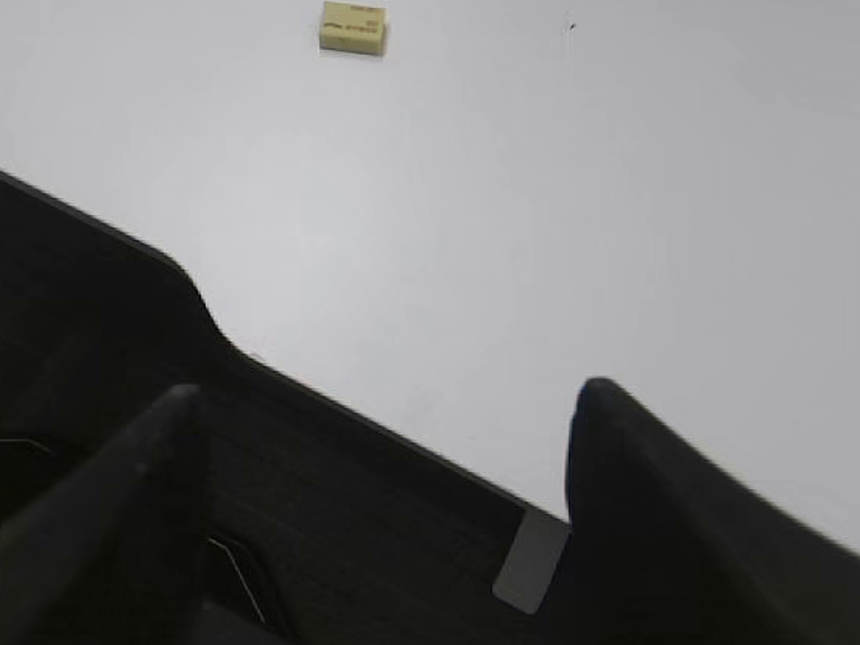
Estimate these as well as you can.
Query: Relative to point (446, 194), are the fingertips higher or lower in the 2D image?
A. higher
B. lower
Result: B. lower
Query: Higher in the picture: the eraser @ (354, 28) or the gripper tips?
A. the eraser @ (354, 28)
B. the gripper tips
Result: A. the eraser @ (354, 28)
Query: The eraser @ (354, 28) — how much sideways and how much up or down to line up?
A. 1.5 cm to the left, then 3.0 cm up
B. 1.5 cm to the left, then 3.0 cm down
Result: A. 1.5 cm to the left, then 3.0 cm up
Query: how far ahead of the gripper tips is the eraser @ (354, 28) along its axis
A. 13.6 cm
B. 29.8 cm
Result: B. 29.8 cm
